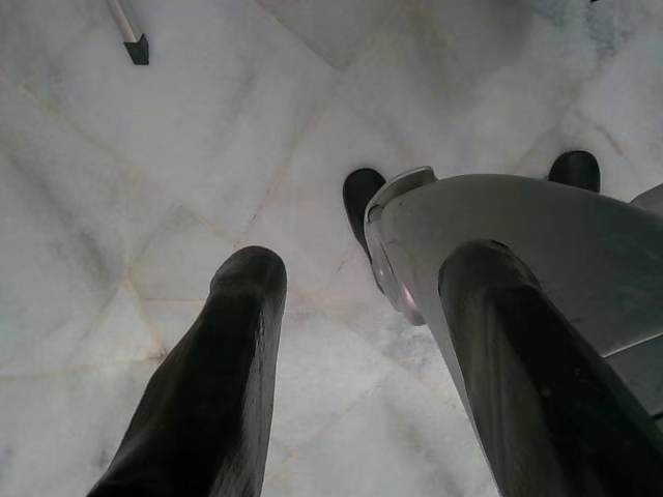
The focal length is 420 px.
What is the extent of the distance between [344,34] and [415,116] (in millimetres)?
144

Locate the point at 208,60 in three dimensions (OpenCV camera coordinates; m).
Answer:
(-0.167, -0.253, 0.556)

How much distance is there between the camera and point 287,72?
0.558 m

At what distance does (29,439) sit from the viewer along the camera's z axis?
65.7 cm

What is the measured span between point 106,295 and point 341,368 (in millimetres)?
368

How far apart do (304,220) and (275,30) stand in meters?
0.256

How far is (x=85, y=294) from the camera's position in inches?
24.15

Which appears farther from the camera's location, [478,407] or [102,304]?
[102,304]

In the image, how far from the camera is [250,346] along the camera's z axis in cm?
6.4

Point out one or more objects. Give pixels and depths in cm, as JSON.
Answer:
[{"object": "marble floor", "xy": [155, 208], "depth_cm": 59.1}]

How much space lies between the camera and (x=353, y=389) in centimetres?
63.0

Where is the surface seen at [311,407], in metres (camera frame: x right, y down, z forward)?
(-0.033, 0.246, 0.636)

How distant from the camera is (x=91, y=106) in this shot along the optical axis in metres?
0.565

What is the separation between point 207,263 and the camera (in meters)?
0.602

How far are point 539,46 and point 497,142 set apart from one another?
5.25 inches

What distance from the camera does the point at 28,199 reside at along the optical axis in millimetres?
591

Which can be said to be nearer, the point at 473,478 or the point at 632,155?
the point at 632,155

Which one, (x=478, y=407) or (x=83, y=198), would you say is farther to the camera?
(x=83, y=198)
